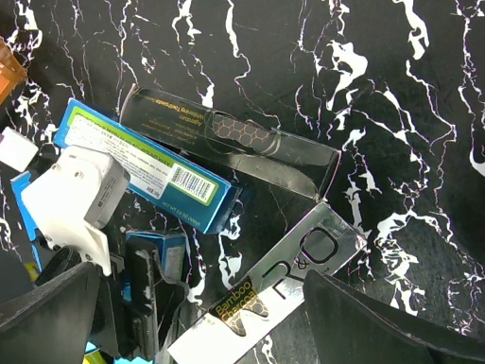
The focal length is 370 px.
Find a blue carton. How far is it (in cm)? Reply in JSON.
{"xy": [188, 191], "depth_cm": 31.8}
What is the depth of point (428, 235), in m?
0.290
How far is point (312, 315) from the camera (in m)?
0.139
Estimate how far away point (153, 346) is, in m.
0.273
